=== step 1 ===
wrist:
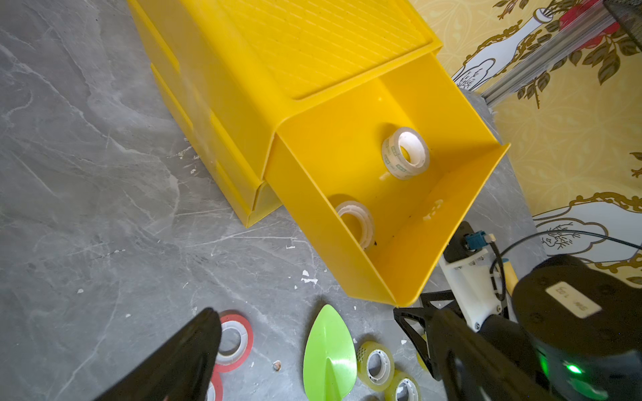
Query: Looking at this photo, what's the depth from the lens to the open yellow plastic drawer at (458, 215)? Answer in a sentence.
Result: It's 0.149 m away.
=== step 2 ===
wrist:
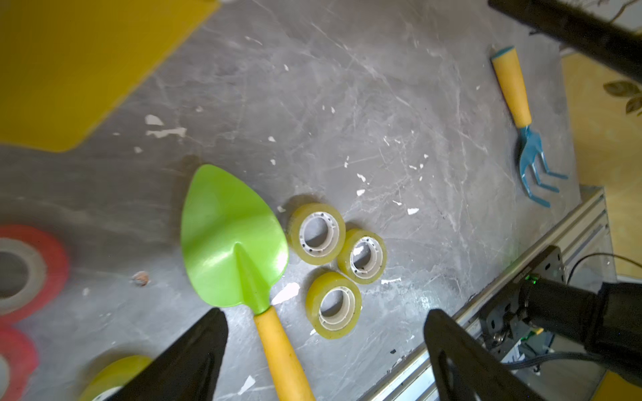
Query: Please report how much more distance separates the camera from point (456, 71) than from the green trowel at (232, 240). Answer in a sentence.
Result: My estimate is 0.106 m.
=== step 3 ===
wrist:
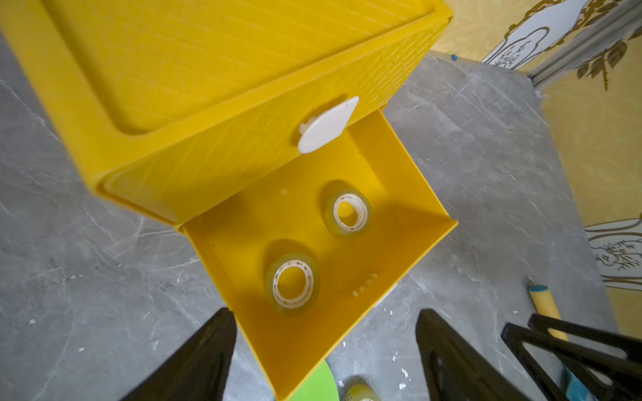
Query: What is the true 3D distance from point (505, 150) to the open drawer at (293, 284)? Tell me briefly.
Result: Straight line: 0.496 m.
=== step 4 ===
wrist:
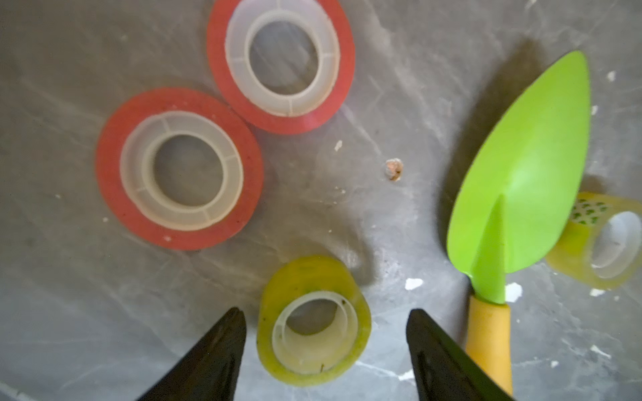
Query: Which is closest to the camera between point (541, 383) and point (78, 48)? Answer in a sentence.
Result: Point (78, 48) is closer to the camera.
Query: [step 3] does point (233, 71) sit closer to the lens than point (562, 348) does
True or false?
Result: True
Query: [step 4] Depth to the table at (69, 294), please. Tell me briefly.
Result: 0.087 m or so.
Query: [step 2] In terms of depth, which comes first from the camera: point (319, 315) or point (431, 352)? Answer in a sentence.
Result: I'd say point (431, 352).
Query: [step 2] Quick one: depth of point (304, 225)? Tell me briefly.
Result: 0.185 m, roughly.
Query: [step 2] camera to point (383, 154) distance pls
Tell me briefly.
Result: Approximately 0.234 m.
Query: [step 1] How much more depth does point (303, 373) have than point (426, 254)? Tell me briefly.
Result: By about 0.125 m.
